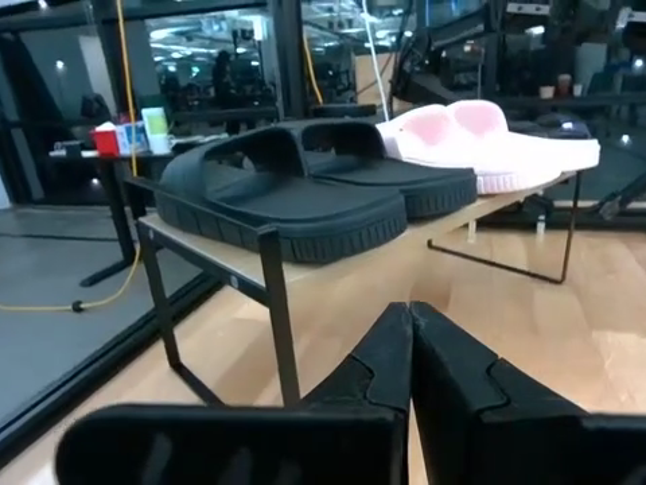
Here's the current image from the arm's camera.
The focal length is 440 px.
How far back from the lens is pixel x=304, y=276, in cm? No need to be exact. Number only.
24
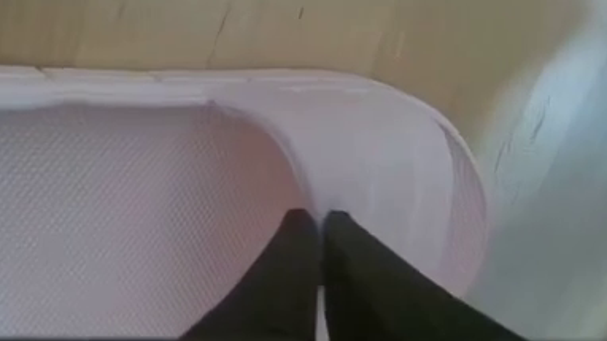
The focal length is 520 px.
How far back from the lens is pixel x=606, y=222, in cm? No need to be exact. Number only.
33
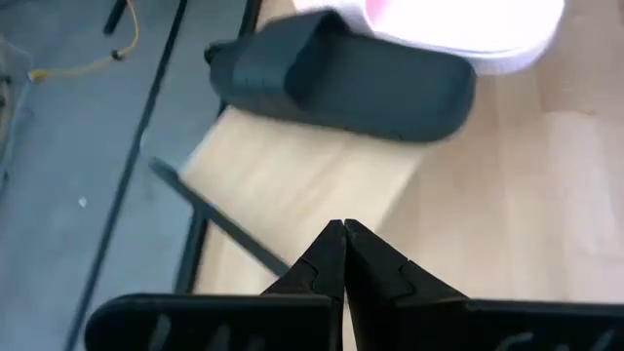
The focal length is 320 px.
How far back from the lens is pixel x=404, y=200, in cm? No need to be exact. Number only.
38
